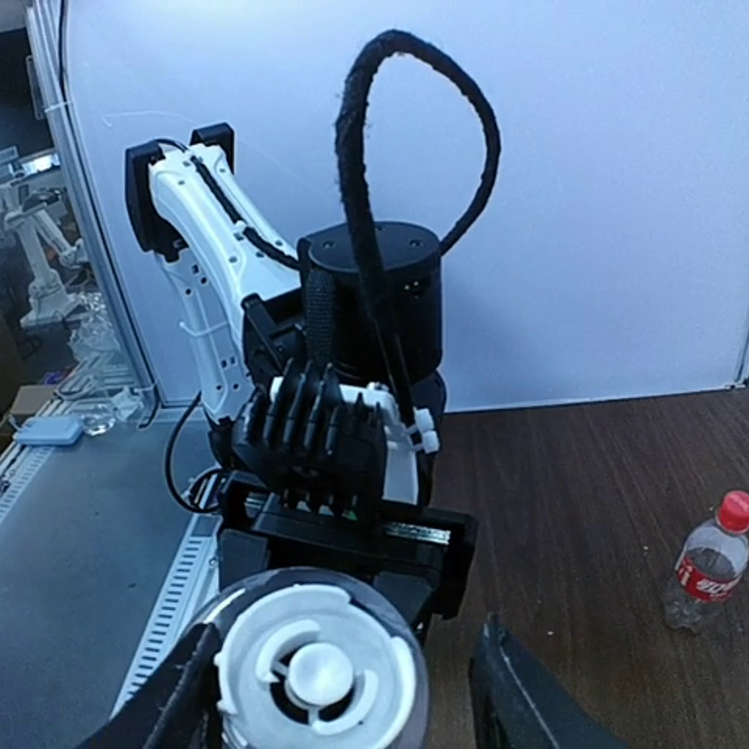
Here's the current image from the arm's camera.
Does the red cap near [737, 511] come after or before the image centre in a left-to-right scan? after
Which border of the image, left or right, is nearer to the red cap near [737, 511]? right
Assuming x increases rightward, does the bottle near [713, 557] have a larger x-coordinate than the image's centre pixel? yes
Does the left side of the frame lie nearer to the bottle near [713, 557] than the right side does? no
